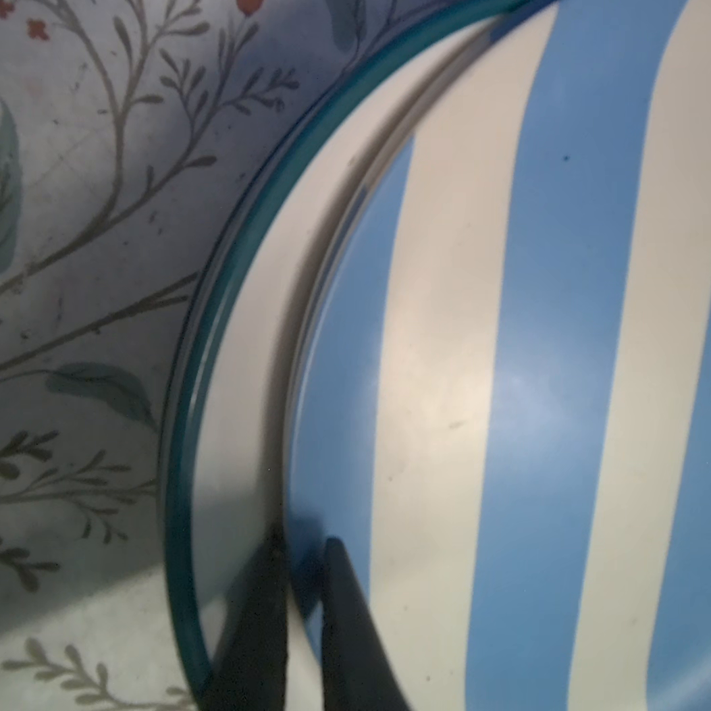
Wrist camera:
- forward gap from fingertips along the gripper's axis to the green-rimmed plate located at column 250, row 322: 0.8 cm
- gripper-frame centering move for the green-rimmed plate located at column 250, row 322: left: 0.8 cm, up: 5.0 cm
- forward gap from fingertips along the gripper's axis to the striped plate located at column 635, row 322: 3.9 cm
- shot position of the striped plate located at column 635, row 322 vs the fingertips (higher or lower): higher
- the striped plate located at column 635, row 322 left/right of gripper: right
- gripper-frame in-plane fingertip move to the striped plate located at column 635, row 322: right: 8.6 cm, up: 3.3 cm
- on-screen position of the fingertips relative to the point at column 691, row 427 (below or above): below
